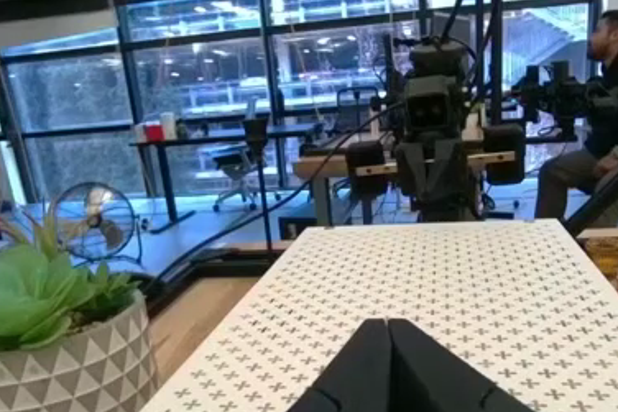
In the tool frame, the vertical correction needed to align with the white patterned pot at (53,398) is 13.6 centimeters down.
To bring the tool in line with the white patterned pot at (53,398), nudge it left.
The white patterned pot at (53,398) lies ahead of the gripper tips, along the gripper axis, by 17.6 centimeters.
